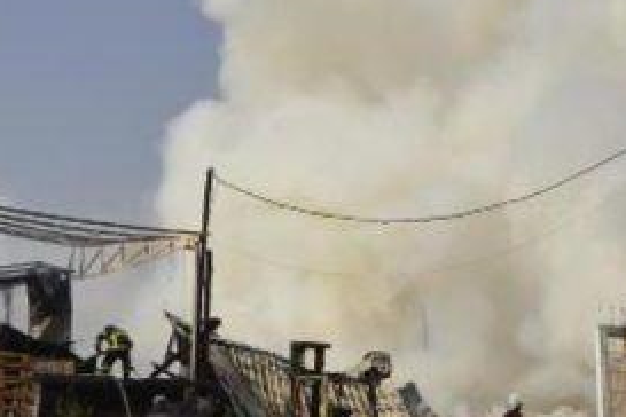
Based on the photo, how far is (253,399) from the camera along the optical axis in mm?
28771

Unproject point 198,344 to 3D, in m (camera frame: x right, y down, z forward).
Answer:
(-2.43, 2.89, 28.01)

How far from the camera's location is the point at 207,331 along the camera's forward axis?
28285mm

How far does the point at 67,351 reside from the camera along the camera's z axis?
89.9 ft

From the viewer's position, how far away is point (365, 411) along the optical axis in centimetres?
3042

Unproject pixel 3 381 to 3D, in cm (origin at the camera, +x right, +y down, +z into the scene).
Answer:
(-433, 242, 1850)

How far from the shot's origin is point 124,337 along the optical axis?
88.7 ft

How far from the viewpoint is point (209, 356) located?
94.1 feet

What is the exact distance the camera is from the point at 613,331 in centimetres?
1200

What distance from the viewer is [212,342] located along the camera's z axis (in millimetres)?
28855

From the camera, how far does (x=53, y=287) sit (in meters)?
30.5
